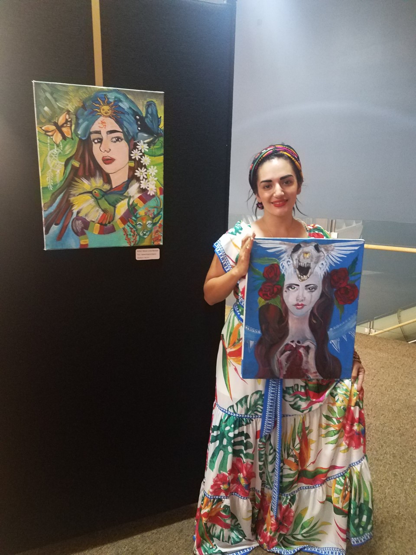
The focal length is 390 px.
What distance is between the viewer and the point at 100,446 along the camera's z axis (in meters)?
1.50

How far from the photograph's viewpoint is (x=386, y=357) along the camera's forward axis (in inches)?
136

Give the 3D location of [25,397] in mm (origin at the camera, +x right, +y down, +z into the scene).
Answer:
(-634, 416, 1343)

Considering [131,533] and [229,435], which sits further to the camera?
[131,533]

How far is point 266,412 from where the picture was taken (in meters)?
1.38

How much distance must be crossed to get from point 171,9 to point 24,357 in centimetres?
123

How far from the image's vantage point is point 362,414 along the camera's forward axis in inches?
55.9

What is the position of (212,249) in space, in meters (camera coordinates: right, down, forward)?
(0.02, -0.11, 1.49)

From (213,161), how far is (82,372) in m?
0.90

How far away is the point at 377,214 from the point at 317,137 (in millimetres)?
939

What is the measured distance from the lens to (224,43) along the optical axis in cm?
133

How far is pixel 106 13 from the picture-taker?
1.15 m

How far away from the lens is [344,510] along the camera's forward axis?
1.46m

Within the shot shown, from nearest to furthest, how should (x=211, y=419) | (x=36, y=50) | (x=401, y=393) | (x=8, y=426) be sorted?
(x=36, y=50), (x=8, y=426), (x=211, y=419), (x=401, y=393)

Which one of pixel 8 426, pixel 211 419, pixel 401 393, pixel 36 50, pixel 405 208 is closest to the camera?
pixel 36 50

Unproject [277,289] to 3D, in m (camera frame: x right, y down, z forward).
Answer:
(0.22, 0.04, 1.21)

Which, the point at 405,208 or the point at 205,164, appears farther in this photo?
the point at 405,208

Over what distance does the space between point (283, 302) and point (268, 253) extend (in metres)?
0.17

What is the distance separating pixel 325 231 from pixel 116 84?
2.81 feet

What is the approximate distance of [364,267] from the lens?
3873 mm

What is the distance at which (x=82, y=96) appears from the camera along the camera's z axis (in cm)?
116

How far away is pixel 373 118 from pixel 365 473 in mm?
3141

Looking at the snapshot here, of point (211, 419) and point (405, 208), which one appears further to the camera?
point (405, 208)
